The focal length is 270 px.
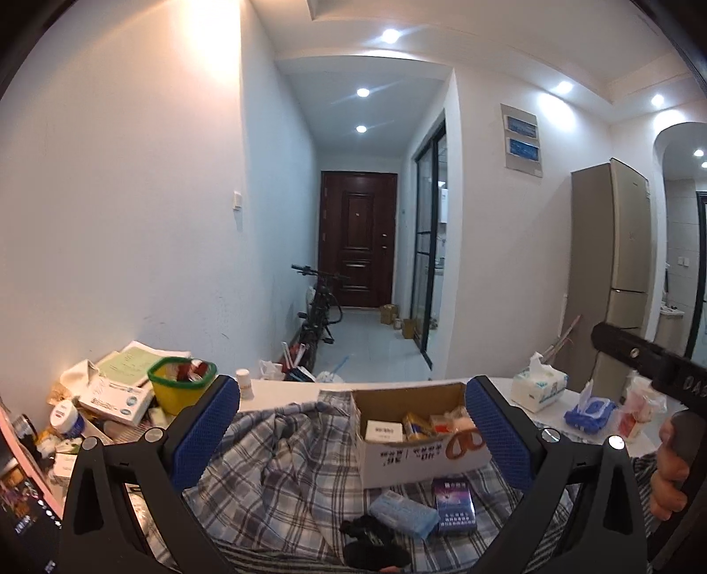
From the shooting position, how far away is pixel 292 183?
2331mm

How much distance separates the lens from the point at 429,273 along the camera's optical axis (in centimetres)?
259.0

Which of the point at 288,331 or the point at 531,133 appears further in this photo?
the point at 288,331

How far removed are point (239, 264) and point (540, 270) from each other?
1.91 meters

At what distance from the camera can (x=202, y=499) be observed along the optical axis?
0.754 feet

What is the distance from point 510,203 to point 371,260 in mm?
2860

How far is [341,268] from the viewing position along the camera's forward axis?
425.3 cm

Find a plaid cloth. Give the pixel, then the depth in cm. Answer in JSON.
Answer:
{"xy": [287, 477], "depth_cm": 30.8}

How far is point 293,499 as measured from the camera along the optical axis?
27.7cm

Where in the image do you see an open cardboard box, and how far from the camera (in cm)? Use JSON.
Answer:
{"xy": [420, 455], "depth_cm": 31.0}

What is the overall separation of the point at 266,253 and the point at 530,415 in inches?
69.84

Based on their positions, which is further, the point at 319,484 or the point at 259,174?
the point at 259,174

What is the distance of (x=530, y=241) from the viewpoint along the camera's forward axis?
1.50m

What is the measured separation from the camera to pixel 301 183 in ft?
8.89

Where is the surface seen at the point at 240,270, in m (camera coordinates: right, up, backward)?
(-0.619, 0.151, -1.403)

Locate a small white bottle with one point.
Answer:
(244, 383)

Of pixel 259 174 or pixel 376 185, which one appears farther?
pixel 376 185

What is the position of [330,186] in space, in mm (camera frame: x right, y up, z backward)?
(-351, 1755, -3996)

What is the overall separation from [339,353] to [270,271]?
3.657 feet

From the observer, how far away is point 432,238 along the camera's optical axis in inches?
97.82

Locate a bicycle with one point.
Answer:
[321,309]

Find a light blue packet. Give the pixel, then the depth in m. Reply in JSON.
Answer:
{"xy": [404, 519], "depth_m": 0.231}

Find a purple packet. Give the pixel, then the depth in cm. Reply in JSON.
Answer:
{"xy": [455, 506], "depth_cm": 25.2}
